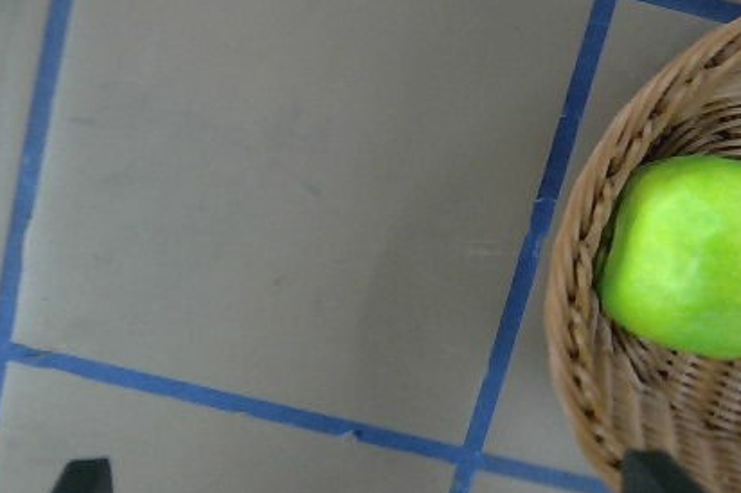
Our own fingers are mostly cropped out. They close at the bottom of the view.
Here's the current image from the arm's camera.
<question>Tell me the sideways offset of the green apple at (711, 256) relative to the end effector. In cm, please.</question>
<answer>Close to 14.4 centimetres to the right.</answer>
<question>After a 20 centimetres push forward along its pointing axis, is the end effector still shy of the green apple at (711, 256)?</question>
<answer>No</answer>
